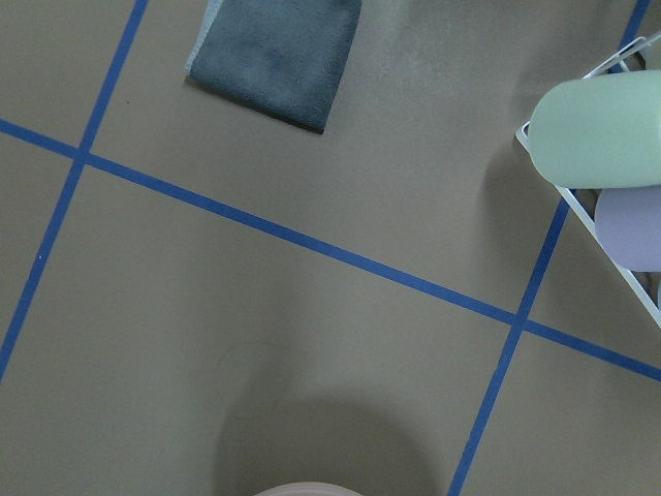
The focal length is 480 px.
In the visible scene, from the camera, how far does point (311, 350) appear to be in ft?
1.335

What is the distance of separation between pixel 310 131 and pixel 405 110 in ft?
0.272

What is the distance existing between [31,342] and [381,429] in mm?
307

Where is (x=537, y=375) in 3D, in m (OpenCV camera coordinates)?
(0.176, 0.110, 0.408)

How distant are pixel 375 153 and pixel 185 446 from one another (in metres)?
0.298

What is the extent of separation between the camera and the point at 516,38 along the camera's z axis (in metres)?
0.407

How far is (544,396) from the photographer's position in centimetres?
40.8

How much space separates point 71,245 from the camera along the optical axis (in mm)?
405

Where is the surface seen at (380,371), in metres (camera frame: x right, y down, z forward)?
(0.042, 0.107, 0.407)

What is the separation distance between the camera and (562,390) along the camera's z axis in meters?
0.408

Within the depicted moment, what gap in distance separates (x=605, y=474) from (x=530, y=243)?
0.689 ft

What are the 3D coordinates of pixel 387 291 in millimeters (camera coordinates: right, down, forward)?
(48, 39, 407)

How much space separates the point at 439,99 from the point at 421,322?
19.1cm

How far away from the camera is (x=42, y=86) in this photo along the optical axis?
0.404 m

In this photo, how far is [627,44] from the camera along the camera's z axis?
1.308 ft

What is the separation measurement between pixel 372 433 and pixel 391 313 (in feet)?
0.340

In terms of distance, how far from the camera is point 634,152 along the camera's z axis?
27.0cm

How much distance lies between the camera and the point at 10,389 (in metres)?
0.405
